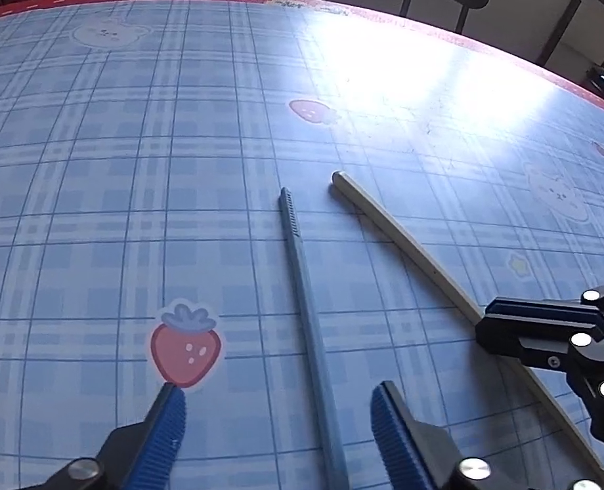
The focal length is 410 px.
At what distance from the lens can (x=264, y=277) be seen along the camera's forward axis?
0.157 m

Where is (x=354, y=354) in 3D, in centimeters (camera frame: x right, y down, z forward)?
(2.0, 4.0, 14.6)

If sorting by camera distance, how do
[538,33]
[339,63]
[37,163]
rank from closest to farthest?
[37,163], [339,63], [538,33]

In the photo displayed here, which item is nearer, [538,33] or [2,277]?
[2,277]

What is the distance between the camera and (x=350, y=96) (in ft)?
0.840

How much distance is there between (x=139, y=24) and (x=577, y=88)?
598 mm

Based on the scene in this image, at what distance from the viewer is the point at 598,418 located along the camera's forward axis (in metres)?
0.092

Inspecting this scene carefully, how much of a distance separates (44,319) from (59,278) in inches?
0.71

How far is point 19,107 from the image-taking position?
18.9 cm

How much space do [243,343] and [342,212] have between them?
80 millimetres

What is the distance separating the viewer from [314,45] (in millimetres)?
295

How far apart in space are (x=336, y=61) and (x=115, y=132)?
17.4cm

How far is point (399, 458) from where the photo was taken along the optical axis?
0.084 meters

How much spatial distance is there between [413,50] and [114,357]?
356 millimetres

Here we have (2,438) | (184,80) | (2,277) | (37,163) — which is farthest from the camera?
(184,80)

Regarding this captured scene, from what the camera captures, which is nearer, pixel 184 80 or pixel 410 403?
pixel 410 403

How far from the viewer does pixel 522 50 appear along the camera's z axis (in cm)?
121.6

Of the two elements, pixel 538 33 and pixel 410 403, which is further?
pixel 538 33

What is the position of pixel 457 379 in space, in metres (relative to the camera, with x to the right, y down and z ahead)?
(0.064, 0.053, 0.149)

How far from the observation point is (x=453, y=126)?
26.9 cm

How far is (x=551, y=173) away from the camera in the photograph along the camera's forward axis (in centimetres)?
27.6

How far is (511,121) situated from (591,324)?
0.237 metres

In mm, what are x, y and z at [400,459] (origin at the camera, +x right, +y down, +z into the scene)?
(24, 49, 83)
